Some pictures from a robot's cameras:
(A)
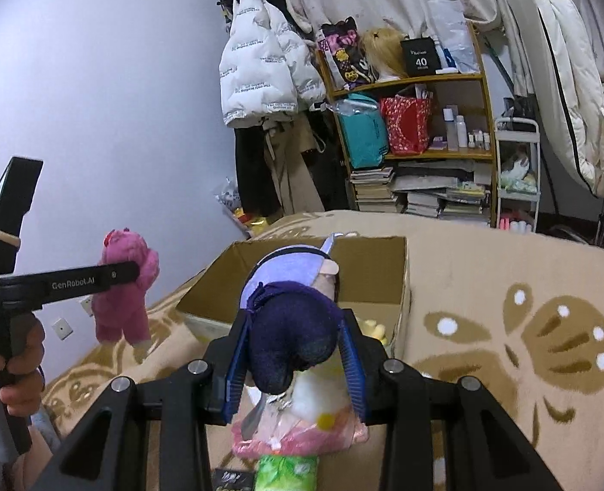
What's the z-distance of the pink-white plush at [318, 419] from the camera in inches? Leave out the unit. 7.5
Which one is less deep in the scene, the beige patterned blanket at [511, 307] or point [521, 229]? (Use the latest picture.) beige patterned blanket at [511, 307]
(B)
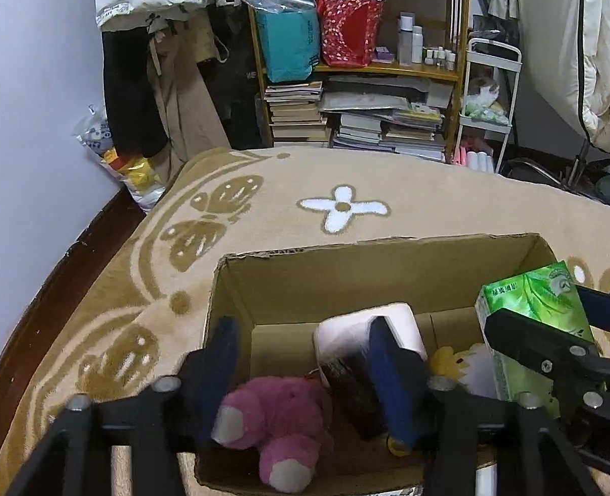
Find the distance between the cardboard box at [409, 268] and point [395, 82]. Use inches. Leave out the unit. 37.2
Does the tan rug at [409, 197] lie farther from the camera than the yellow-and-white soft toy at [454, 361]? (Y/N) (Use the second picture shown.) Y
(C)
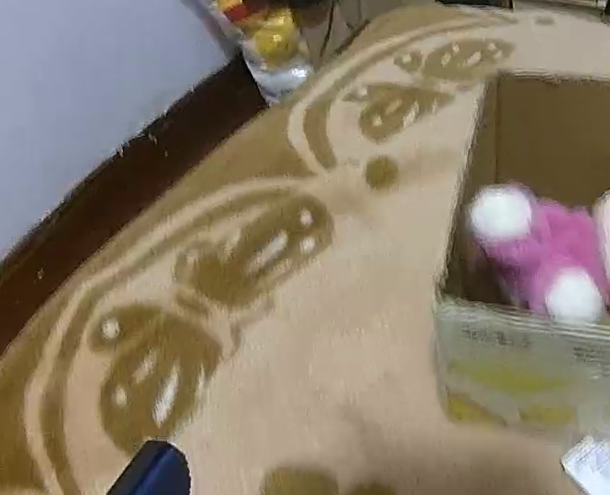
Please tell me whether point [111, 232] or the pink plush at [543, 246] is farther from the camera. point [111, 232]
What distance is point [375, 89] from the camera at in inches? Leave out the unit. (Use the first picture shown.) 37.6
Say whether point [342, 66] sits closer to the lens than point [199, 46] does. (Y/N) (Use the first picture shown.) Y
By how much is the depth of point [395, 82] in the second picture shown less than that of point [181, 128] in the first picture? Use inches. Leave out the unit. 7.9
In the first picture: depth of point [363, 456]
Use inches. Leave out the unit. 7.3
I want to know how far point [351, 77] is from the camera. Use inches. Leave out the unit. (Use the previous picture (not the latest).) 36.8
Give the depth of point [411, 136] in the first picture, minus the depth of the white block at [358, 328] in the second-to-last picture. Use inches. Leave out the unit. 29.3
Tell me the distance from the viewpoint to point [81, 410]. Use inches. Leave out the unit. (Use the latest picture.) 12.9
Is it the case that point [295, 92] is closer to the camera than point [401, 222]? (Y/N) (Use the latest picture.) N
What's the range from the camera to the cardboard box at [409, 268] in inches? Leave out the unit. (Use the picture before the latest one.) 8.4
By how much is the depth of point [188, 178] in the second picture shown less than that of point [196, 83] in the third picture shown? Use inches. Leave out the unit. 30.8
